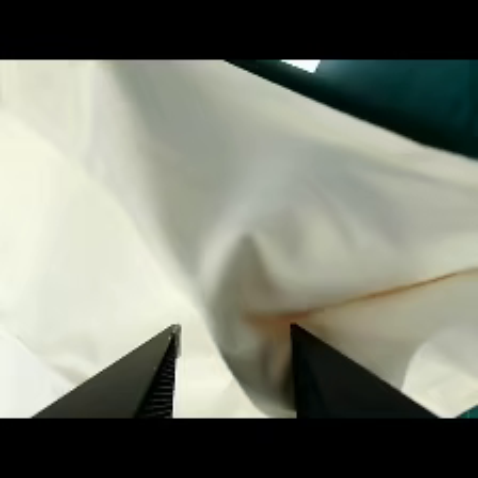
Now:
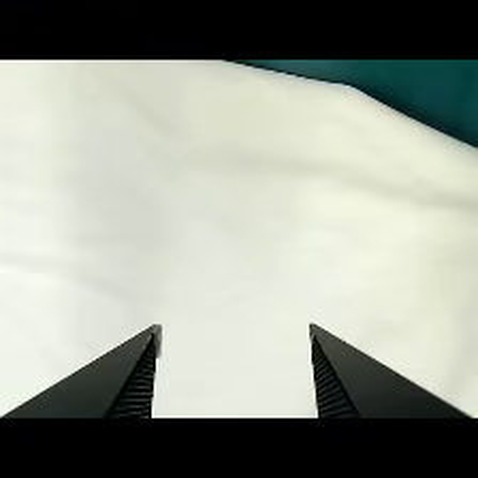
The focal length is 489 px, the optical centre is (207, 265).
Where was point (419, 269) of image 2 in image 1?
out of view
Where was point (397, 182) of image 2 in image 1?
out of view
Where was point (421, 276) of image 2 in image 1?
out of view
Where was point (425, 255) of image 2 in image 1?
out of view
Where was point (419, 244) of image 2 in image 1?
out of view
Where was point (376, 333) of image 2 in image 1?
out of view
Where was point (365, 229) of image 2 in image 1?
out of view
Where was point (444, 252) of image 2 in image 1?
out of view
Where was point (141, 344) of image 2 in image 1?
on the gripper
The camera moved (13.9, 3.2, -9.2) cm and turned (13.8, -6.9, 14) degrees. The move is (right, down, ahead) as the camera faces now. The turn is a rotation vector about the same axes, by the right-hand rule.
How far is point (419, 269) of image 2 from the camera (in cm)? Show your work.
Same point in image 1: out of view, so can't triangulate
Depth ≈ 29.9 cm
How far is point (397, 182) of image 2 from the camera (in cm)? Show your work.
Same point in image 1: out of view, so can't triangulate
Depth ≈ 29.3 cm
